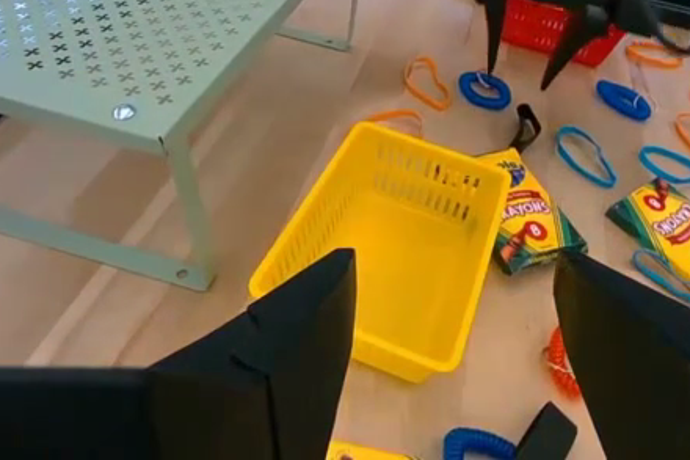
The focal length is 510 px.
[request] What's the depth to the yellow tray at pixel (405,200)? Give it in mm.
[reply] 388 mm.
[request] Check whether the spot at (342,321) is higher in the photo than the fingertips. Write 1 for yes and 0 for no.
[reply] 0.
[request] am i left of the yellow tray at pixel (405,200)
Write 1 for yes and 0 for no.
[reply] 0
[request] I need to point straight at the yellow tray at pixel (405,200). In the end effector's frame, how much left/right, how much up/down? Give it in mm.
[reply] Left by 11 mm, down by 90 mm.
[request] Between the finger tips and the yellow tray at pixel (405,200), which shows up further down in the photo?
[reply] The finger tips.
